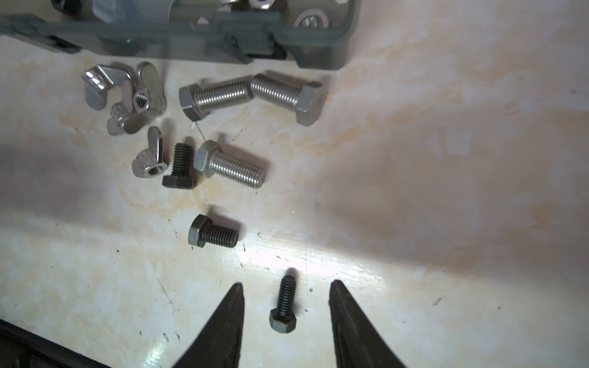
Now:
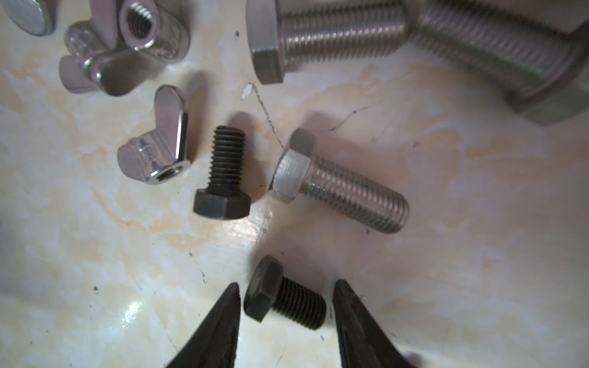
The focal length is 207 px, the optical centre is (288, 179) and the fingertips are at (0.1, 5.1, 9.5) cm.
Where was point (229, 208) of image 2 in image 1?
[178, 181]
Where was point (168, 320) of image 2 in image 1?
[157, 266]
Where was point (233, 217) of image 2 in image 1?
[181, 187]
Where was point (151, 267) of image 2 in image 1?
[148, 232]
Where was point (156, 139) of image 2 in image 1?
[147, 152]
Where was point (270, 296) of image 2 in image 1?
[196, 228]
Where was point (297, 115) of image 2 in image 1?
[216, 134]
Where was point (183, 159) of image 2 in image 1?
[162, 162]
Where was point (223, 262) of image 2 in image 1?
[185, 222]
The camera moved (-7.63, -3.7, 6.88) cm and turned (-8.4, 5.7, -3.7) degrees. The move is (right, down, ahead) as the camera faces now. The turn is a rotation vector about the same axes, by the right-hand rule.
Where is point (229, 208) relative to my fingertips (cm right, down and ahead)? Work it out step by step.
Same point in image 1: (178, 181)
Lens distortion: small
Without the rotation = (178, 181) rotated by (8.4, -5.7, 3.7) degrees = (150, 141)
Shift in x = 150 - 229 = -79 px
Pixels from centre = 150 - 288 = -138 px
Depth = (focal length · move right - pixels from centre · move ahead) / shift = (207 · (-7.63) - (-138) · 6.88) / (-79) = (-1579.41 - (-949.44)) / (-79) = -629.97 / (-79) = 8.0 cm
Right of the camera = (x - centre x) · depth / focal length = (229 - 288) · 8.0 / 207 = -2.3 cm
Down from the camera = (y - centre y) · depth / focal length = (208 - 179) · 8.0 / 207 = 1.1 cm
From the fingertips = (right, down, depth) - fingertips = (-2.3, 1.1, 8.0) - (0.1, 5.1, 9.5) = (-2.4, -4.0, -1.5) cm
Between the fingers? no
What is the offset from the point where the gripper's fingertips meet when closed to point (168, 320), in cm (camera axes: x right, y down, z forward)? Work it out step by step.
Same point in image 1: (157, 266)
Lens distortion: small
Without the rotation = (157, 266) rotated by (8.4, -5.7, 3.7) degrees = (129, 228)
Shift in y = 228 - 320 = -92 px
Pixels from centre = 228 - 179 = 49 px
Depth = (focal length · move down - pixels from centre · move ahead) / shift = (207 · (-3.7) - 49 · 6.88) / (-92) = (-765.9 - 337.12) / (-92) = -1103.02 / (-92) = 12.0 cm
Right of the camera ≈ -7.0 cm
Down from the camera ≈ 7.7 cm
From the fingertips = (right, down, depth) - fingertips = (-7.0, 7.7, 12.0) - (0.1, 5.1, 9.5) = (-7.1, 2.6, 2.5) cm
Between the fingers? no
